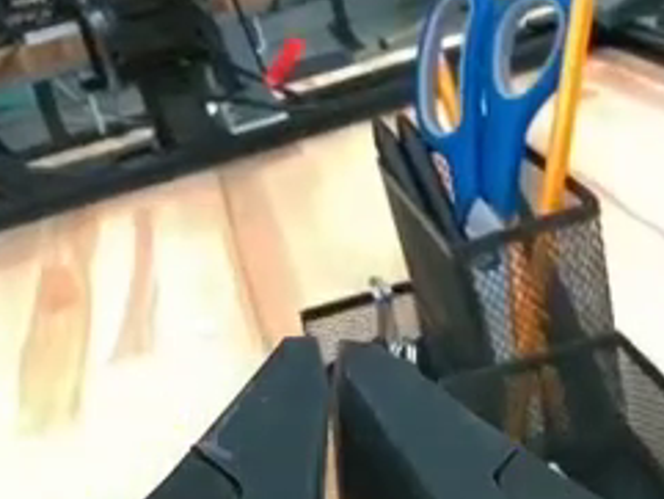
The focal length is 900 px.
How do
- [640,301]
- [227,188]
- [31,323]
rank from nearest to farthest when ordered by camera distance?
[640,301], [31,323], [227,188]

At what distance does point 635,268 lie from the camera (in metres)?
0.458

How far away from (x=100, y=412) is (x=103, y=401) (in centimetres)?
1.1

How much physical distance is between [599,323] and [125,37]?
438mm

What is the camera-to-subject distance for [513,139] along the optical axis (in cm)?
34.6

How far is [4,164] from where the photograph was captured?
0.728m

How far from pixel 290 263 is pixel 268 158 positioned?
7.86 inches

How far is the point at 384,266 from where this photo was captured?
52.3 cm

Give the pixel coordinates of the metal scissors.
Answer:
(489, 45)

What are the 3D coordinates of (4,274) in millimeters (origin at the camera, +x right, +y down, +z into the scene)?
(-243, 18, 647)

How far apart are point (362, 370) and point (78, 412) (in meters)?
0.390

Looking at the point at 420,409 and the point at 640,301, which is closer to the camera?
the point at 420,409

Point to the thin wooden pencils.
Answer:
(574, 64)

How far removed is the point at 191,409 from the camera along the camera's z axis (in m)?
0.433

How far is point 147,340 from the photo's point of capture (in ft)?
1.666

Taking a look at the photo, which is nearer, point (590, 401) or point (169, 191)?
point (590, 401)

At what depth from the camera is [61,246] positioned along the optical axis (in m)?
0.673

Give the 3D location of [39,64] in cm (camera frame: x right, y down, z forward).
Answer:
(-56.2, -35.5, 167.5)

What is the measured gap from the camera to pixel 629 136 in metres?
0.602
